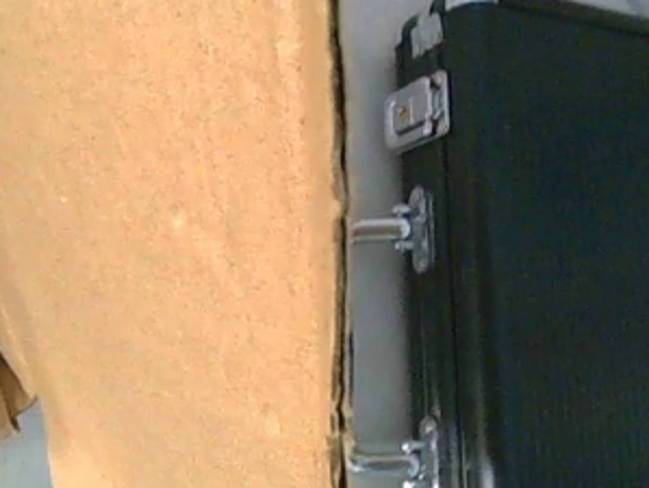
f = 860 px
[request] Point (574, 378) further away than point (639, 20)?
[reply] No
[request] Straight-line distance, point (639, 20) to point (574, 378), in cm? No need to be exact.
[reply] Estimated: 17 centimetres.
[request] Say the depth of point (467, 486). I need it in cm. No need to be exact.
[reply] 32 centimetres, roughly.
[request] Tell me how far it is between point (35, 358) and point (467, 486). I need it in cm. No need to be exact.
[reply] Looks like 17 centimetres.
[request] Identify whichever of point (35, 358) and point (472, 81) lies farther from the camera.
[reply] That's point (472, 81).
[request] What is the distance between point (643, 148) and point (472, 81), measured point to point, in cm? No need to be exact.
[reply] The distance is about 9 centimetres.
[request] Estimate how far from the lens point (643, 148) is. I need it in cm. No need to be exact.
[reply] It's roughly 37 centimetres from the lens.
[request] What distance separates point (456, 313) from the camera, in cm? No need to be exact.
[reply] About 33 centimetres from the camera.
